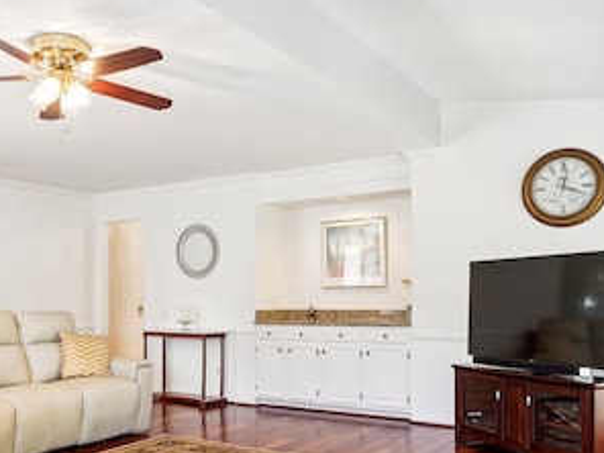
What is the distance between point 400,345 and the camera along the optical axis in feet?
17.7

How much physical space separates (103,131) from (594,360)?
356 centimetres

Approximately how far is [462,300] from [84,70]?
3439 mm

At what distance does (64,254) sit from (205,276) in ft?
5.35

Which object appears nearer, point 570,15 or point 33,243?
point 570,15

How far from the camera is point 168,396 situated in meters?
6.46

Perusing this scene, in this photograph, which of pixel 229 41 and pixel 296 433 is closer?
pixel 229 41

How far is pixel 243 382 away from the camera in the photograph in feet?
20.1

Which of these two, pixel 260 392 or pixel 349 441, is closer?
pixel 349 441

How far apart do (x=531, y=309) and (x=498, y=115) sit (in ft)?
5.38

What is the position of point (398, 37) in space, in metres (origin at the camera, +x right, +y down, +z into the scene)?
(0.53, -1.04, 3.78)

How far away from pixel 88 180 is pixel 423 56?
3712mm

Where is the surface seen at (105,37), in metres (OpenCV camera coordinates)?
(-0.90, -0.84, 2.88)

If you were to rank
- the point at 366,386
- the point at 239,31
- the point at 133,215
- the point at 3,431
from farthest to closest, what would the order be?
the point at 133,215 → the point at 366,386 → the point at 3,431 → the point at 239,31

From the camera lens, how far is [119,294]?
25.2ft

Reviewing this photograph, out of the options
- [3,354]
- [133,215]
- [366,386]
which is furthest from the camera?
[133,215]

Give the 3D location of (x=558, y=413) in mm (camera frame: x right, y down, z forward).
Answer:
(1565, 1165, 3933)

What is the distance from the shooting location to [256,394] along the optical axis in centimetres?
605

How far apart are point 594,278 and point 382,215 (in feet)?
8.45

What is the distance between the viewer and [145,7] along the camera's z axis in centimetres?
260

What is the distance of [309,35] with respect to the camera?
10.8ft

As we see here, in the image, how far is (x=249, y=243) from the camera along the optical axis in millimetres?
6286

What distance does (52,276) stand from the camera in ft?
21.5
